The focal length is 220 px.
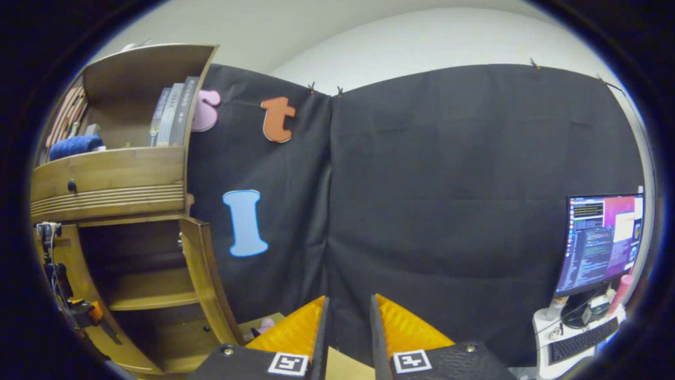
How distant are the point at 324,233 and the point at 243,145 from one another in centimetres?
60.3

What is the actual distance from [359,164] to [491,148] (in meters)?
0.571

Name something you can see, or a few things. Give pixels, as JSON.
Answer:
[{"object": "blue towel", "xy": [74, 146]}, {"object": "monitor", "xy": [597, 241]}, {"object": "cabinet", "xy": [115, 179]}]

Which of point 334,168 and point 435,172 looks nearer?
point 435,172

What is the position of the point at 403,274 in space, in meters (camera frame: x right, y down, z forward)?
(0.260, 0.376, 0.739)

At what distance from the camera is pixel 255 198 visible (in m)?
0.816

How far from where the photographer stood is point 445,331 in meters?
0.569

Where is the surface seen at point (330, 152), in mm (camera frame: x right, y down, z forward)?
(-38, -220, 1080)

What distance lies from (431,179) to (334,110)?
27.74 inches

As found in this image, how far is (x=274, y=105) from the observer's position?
922 millimetres

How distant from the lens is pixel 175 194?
12.92 inches

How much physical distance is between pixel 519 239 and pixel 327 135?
3.350 feet

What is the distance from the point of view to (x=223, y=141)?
746 millimetres

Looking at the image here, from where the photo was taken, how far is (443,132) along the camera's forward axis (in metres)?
0.719

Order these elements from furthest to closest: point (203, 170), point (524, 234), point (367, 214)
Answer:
point (367, 214) > point (203, 170) > point (524, 234)

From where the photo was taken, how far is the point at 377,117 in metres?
0.927

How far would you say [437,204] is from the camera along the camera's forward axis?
705 millimetres

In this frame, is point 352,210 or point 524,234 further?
point 352,210
